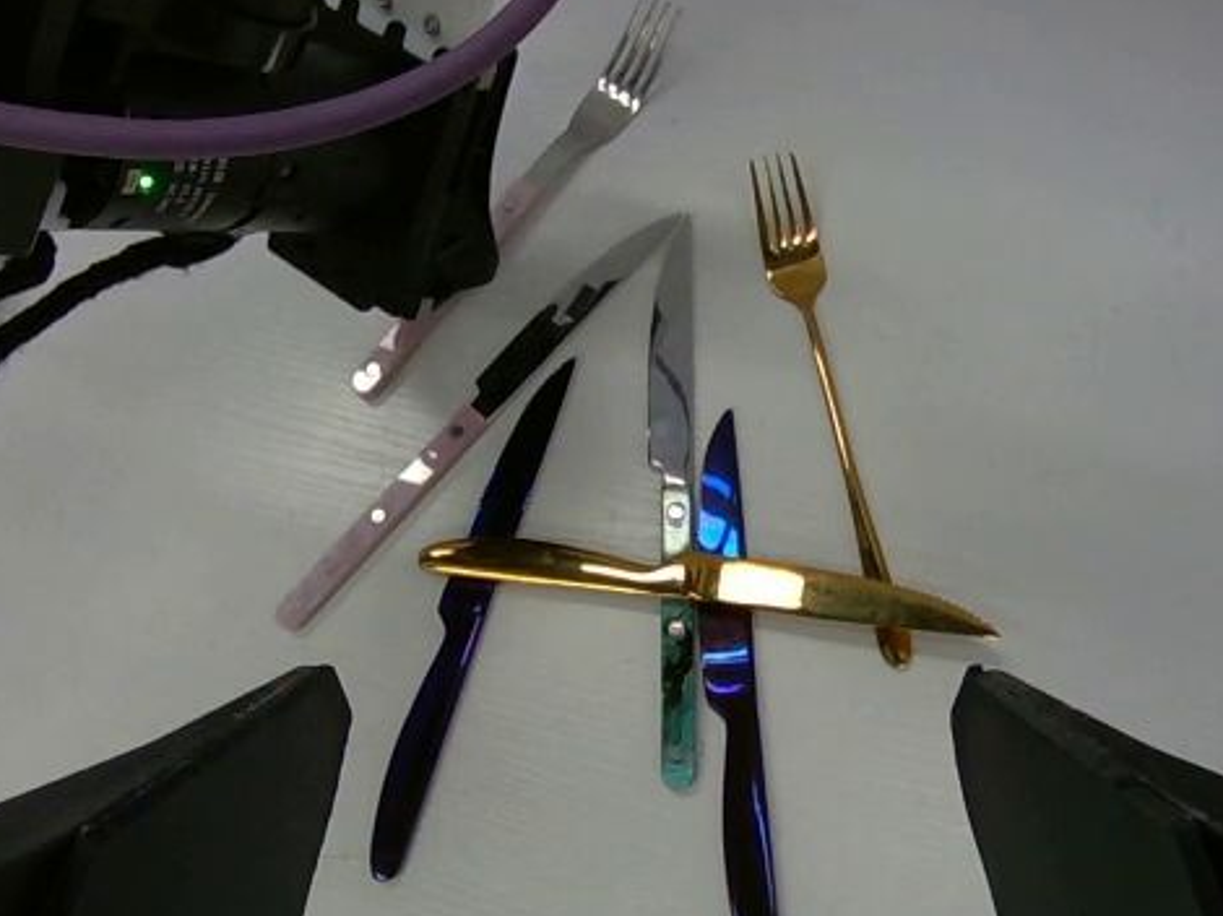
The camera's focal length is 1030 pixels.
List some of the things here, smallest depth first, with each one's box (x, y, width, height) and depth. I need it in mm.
gold knife: [419, 536, 578, 102], 382 mm
dark blue knife: [370, 359, 205, 523], 396 mm
gold fork: [749, 154, 164, 515], 416 mm
knife with green handle: [648, 219, 52, 572], 417 mm
knife with pink handle: [276, 213, 408, 419], 419 mm

